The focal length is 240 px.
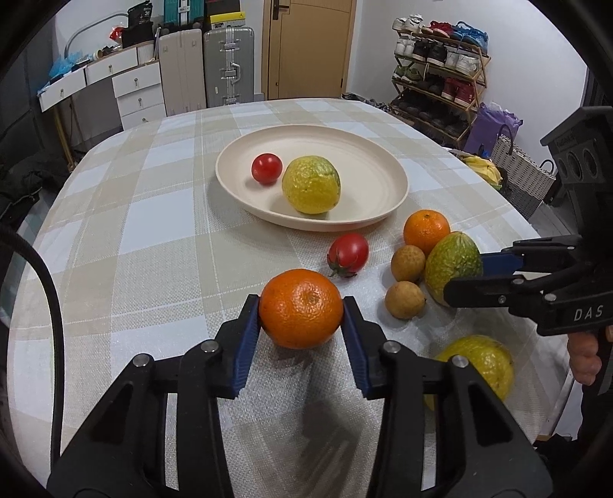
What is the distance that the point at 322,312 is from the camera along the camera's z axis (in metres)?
0.10

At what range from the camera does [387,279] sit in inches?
7.66

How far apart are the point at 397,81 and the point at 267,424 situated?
2.30m

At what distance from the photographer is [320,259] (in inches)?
8.12

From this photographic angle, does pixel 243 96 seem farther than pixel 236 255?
Yes

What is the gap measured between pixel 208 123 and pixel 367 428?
546mm

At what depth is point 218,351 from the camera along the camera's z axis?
0.230 ft

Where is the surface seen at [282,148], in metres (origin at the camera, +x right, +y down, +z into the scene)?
(-0.027, -0.135, 0.327)

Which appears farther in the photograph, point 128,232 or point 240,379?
point 128,232

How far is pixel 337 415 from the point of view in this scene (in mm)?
119

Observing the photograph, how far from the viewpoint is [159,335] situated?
0.473 ft

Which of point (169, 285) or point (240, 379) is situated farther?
point (169, 285)

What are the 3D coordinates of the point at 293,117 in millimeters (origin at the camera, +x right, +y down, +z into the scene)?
(-16, -268, 463)

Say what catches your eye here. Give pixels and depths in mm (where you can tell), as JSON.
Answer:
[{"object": "cream plate", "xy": [383, 161], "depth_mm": 272}, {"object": "orange", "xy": [301, 321], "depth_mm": 93}, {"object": "small tomato", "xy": [267, 168], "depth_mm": 253}, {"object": "yellow-green citrus", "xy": [311, 185], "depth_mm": 202}, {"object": "yellow citrus", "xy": [487, 363]}]

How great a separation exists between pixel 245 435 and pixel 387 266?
7.03 inches

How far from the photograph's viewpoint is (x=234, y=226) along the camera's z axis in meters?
0.23

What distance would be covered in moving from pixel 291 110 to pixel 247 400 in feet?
1.86

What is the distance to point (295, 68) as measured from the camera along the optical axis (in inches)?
84.96
